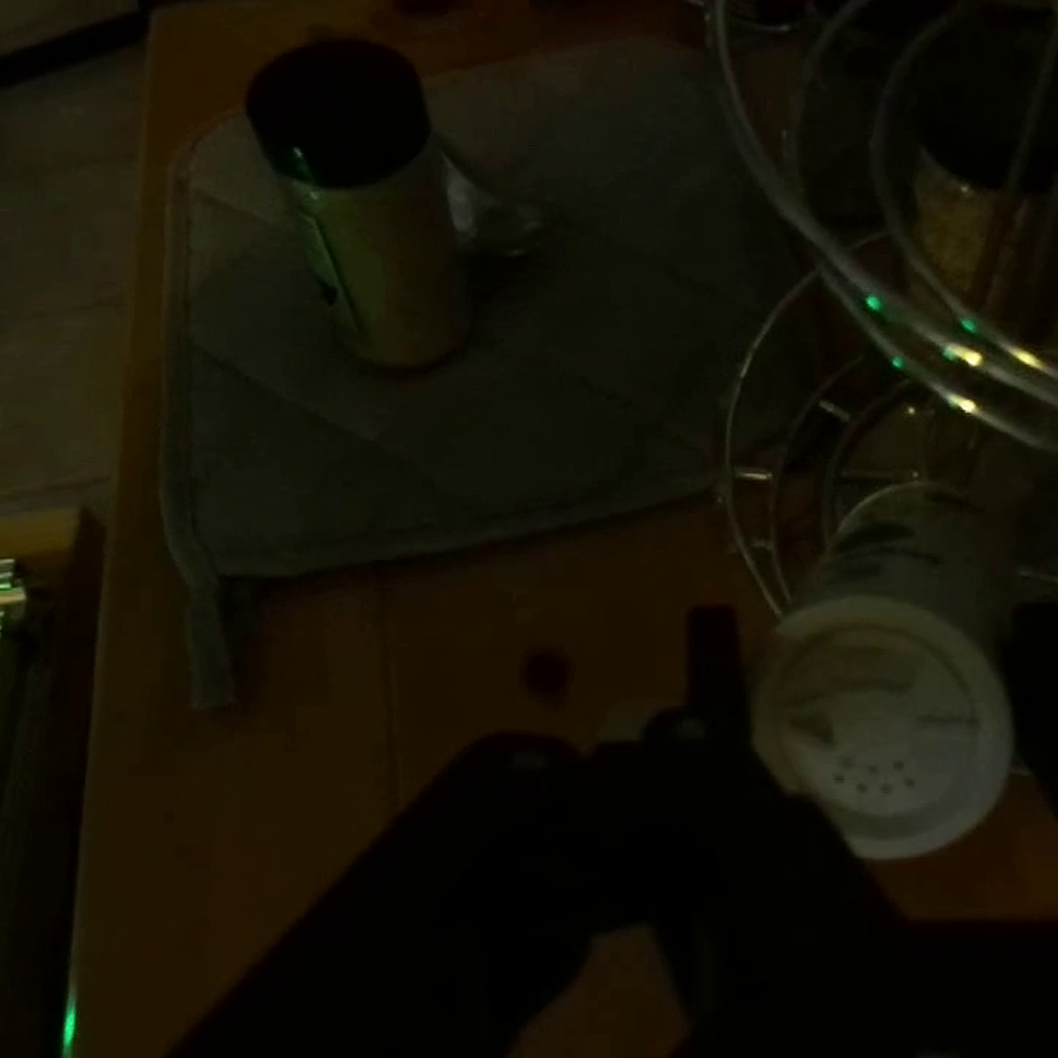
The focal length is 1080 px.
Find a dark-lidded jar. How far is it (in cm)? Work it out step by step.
Pixel: (365, 206)
Endpoints: (298, 233), (443, 172)
Apparent span = √((443 - 298)² + (233 - 172)²) = 157 px
Actual span ≈ 4.3 cm
Depth = focal length × actual span / apparent span = 1080 × 4.3 / 157 = 29.6 cm
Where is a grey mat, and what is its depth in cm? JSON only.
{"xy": [563, 381], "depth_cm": 33.9}
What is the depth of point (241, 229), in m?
0.372
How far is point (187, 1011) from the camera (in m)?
0.255
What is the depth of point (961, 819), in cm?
15.4
